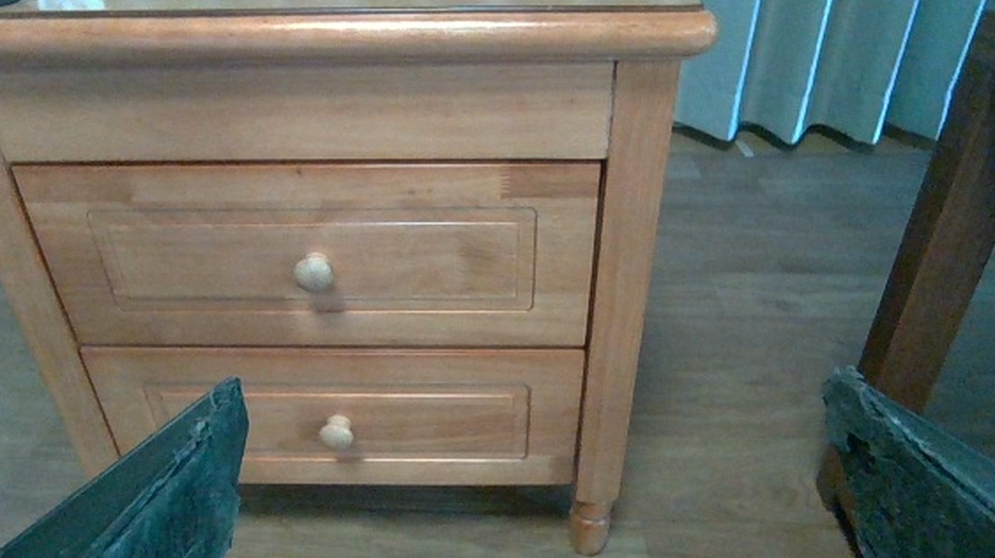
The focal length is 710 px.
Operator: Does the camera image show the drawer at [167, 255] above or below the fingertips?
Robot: above
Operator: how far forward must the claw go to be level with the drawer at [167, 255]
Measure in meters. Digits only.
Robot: 0.328
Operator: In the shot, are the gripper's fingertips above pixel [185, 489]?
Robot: yes
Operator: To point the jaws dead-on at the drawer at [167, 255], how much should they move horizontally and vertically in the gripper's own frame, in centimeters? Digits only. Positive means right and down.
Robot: -21.3, 17.7
